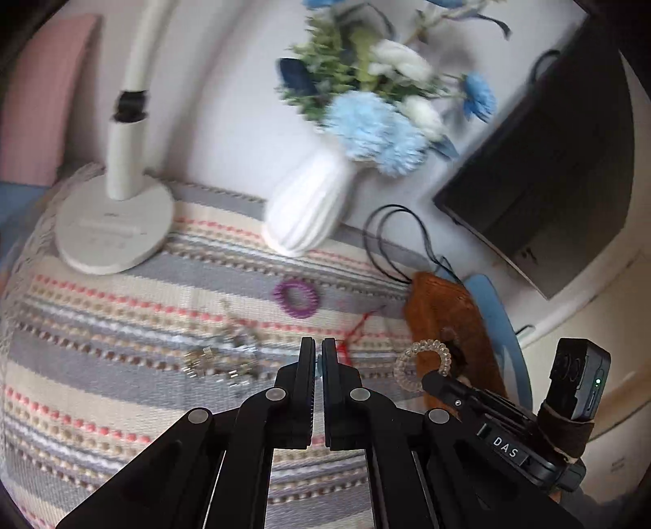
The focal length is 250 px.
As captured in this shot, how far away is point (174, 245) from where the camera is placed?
0.818ft

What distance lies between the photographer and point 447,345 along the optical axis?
32.9cm

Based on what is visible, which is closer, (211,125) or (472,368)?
(211,125)

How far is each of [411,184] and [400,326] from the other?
23.7cm

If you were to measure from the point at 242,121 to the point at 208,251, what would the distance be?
172 millimetres

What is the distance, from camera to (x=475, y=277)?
0.561 metres

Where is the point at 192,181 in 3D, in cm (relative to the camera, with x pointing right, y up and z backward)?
(-19.0, 14.3, -31.8)

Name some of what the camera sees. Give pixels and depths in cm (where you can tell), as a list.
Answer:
- dark box (549,162)
- purple spiral hair tie (296,298)
- red string bracelet (358,326)
- black cord (391,239)
- white ribbed vase (309,207): 26.3 cm

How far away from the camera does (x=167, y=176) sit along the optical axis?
0.300 meters

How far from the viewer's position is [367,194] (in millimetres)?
393

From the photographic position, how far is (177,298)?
0.221 meters

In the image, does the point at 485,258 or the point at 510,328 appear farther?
the point at 485,258

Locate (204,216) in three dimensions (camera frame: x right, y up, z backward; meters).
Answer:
(-0.149, 0.079, -0.293)

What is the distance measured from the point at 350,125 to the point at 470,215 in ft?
0.761

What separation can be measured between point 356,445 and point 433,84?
31.8cm

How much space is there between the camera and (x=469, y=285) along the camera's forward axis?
1.879 ft

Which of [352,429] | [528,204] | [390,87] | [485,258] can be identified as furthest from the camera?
[485,258]

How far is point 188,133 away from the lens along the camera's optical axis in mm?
258
